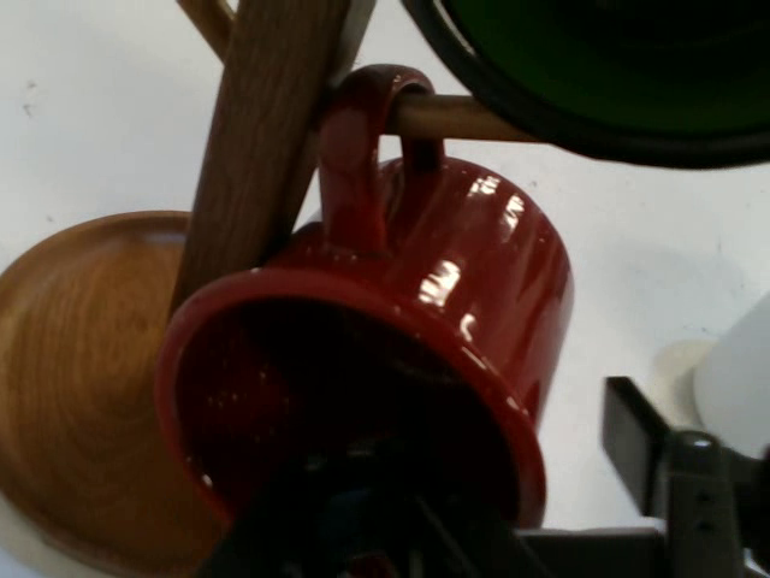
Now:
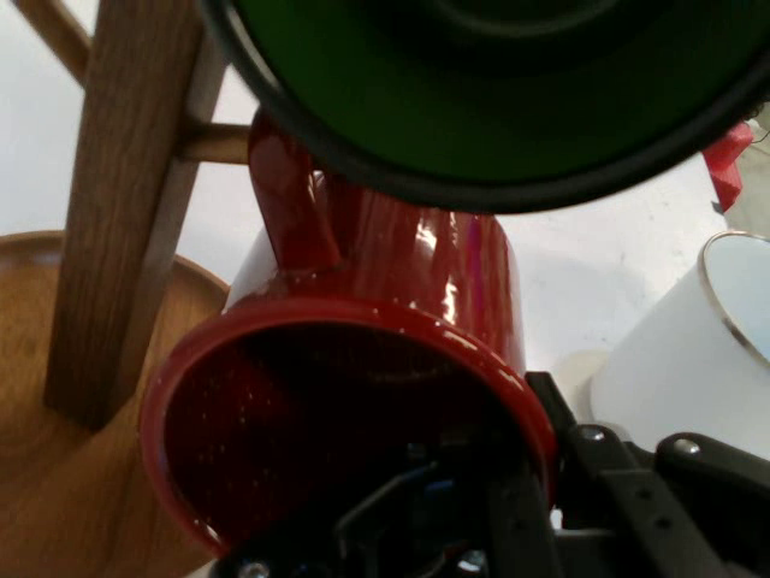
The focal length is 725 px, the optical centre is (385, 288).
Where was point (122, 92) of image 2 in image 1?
[265, 58]
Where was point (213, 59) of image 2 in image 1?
[357, 24]
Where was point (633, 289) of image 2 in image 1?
[732, 279]
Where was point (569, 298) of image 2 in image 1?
[666, 287]
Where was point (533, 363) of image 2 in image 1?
[632, 353]
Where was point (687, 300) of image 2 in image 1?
out of view
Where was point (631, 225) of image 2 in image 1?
[727, 213]
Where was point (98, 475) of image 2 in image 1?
hidden
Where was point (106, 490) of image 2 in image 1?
hidden
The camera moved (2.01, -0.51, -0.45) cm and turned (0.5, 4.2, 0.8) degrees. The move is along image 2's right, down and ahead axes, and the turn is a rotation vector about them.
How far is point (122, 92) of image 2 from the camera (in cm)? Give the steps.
In image 1: (265, 58)
Lens distortion: small
With the camera's turn undone = (265, 58) rotated by (-0.5, -4.2, -0.8) degrees = (207, 64)
Shift in x = 207 - 122 = 85 px
Pixels from centre = 207 - 385 = -178 px
Depth = (focal length * move right - pixels from centre * move ahead) / shift = (725 * 2.01 - (-178) * (-0.45)) / 85 = (1457.25 - 80.1) / 85 = 1377.15 / 85 = 16.2 cm
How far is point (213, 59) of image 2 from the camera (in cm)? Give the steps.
In image 1: (357, 24)
Lens distortion: small
With the camera's turn undone = (357, 24) rotated by (-0.5, -4.2, -0.8) degrees = (300, 30)
Shift in x = 300 - 213 = 87 px
Pixels from centre = 300 - 385 = -85 px
Depth = (focal length * move right - pixels from centre * move ahead) / shift = (725 * 2.01 - (-85) * (-0.45)) / 87 = (1457.25 - 38.25) / 87 = 1419 / 87 = 16.3 cm
